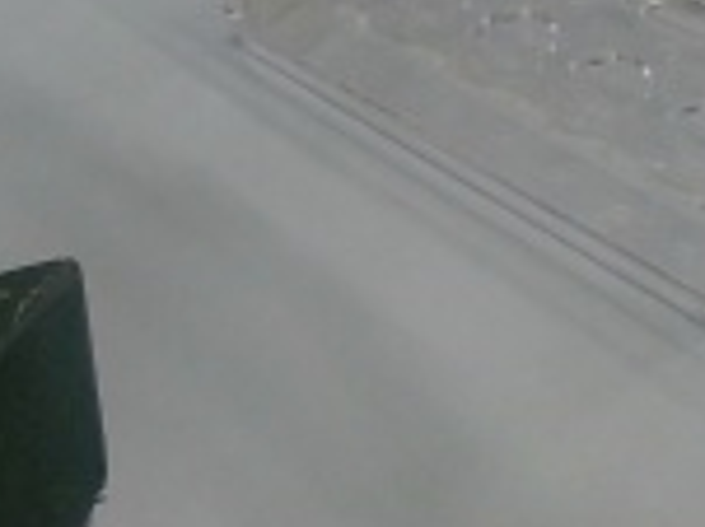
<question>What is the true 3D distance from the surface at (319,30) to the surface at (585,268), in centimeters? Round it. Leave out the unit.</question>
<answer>9</answer>
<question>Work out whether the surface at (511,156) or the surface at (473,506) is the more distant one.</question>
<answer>surface at (511,156)</answer>
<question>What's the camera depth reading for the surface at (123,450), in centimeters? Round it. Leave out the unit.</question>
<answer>20</answer>
